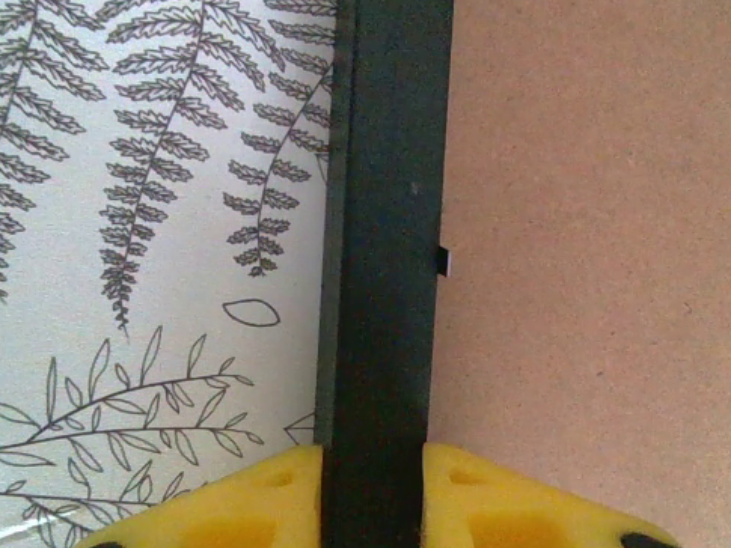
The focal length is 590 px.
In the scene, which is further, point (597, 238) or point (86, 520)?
point (597, 238)

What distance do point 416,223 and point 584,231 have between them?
0.041 metres

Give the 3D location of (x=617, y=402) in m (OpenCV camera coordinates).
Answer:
(0.050, 0.026, 0.117)

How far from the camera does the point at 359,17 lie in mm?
83

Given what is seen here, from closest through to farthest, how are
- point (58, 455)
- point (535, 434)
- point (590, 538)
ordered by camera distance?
1. point (590, 538)
2. point (58, 455)
3. point (535, 434)

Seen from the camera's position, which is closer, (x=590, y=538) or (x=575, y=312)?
(x=590, y=538)

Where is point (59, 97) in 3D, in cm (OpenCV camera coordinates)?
(-4.6, -2.7, 8.6)

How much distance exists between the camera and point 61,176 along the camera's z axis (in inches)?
3.44

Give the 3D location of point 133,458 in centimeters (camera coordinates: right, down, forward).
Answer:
(-3.7, 3.0, 9.4)

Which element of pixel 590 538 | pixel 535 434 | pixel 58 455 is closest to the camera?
pixel 590 538

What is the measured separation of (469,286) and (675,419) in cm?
5.5

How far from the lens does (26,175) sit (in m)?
0.086

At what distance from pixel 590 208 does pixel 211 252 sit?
70 millimetres

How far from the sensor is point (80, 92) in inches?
3.43

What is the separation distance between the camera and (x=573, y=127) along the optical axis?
0.109m

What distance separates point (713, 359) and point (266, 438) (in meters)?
0.093

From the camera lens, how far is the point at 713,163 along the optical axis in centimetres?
11.8

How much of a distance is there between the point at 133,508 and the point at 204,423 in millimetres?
17

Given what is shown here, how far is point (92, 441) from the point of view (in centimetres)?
9.2

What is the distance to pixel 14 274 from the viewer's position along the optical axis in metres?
0.087

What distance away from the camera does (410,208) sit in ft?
0.290

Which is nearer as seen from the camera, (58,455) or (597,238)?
(58,455)

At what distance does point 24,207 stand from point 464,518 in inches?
2.98
